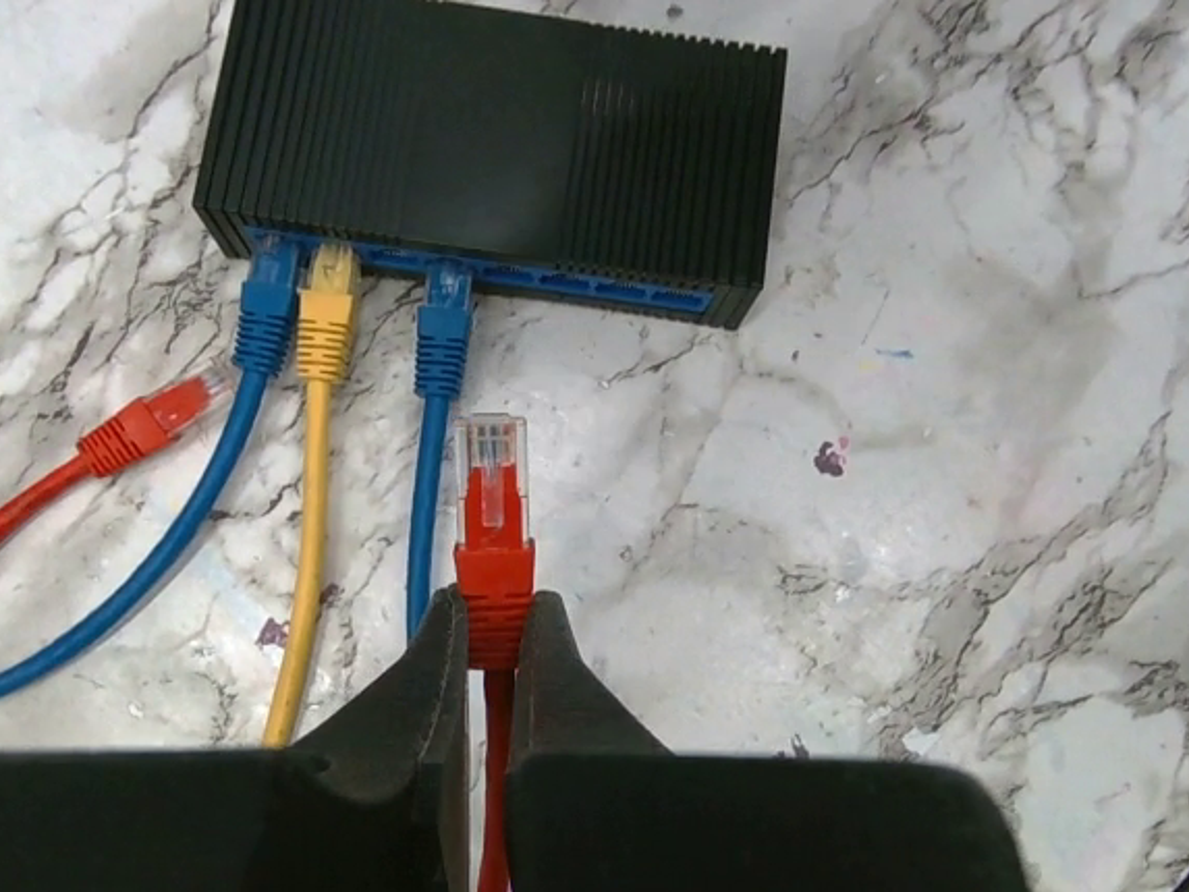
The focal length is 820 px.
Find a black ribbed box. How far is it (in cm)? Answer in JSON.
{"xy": [584, 160], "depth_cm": 19.9}
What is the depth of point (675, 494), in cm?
21.6
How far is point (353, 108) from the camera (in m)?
0.20
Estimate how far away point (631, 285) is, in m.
0.21
